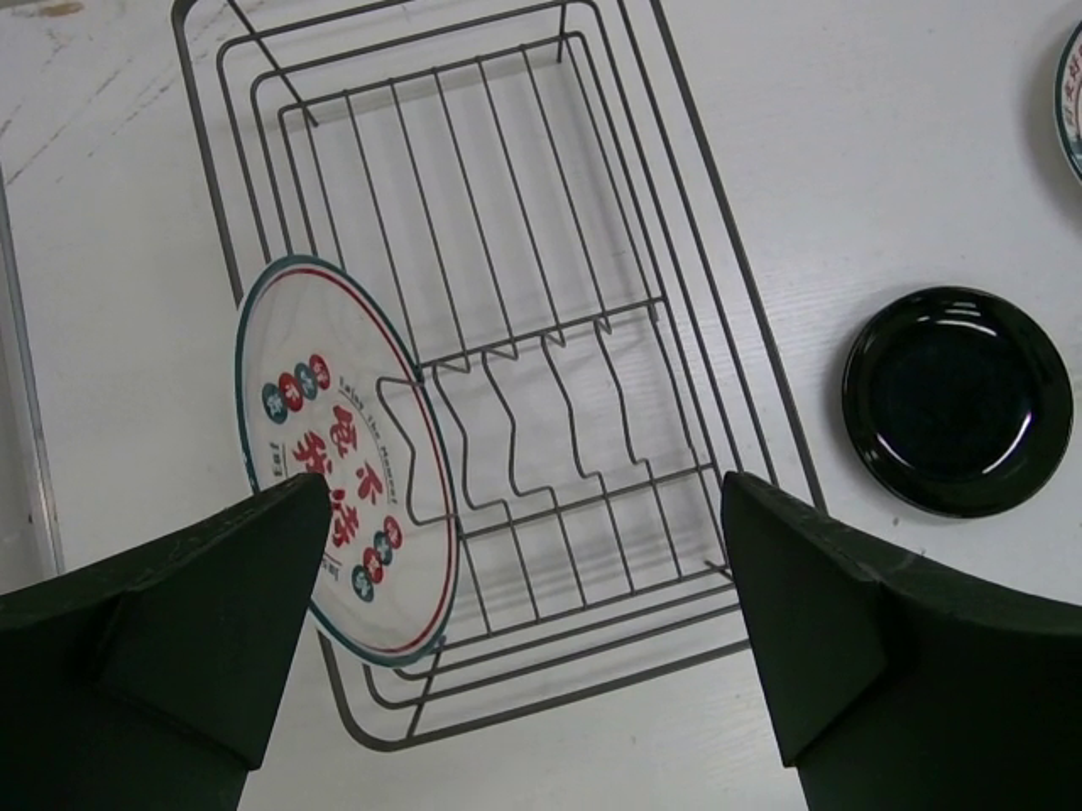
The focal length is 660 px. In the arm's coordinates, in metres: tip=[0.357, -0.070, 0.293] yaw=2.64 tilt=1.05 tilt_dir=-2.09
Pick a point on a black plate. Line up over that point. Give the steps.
Black plate: pixel (956, 387)
Going straight down, the gripper lands at: (532, 507)
Gap right in the picture ~ 0.277 m
Gap up in the picture ~ 0.073 m
Picture right, in the arm's axes = (cos(yaw), sin(yaw)) = (cos(2.64), sin(2.64)) = (-0.877, 0.481)
Picture up, in the arm's axes = (-sin(yaw), cos(yaw)) = (-0.481, -0.877)
Move = gap right * picture right + gap up * picture up = 0.277 * (-0.877, 0.481) + 0.073 * (-0.481, -0.877) = (-0.278, 0.069) m
Goal = tip + move = (0.357, -0.070) + (-0.278, 0.069) = (0.079, -0.001) m
Distance to move = sqrt((-0.278)**2 + 0.069**2) = 0.286 m
Lined up before the move (within 0.02 m)? 0.286 >= 0.02, so no
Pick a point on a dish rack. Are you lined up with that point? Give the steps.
Dish rack: pixel (497, 161)
Going straight down, the gripper lands at: (532, 507)
Gap right in the picture ~ -0.021 m
Gap up in the picture ~ 0.232 m
Picture right, in the arm's axes = (cos(yaw), sin(yaw)) = (cos(2.64), sin(2.64)) = (-0.877, 0.481)
Picture up, in the arm's axes = (-sin(yaw), cos(yaw)) = (-0.481, -0.877)
Move = gap right * picture right + gap up * picture up = -0.021 * (-0.877, 0.481) + 0.232 * (-0.481, -0.877) = (-0.093, -0.214) m
Goal = tip + move = (0.357, -0.070) + (-0.093, -0.214) = (0.264, -0.284) m
Distance to move = sqrt((-0.093)**2 + (-0.214)**2) = 0.233 m
Lined up (within 0.02 m)? 0.233 >= 0.02, so no
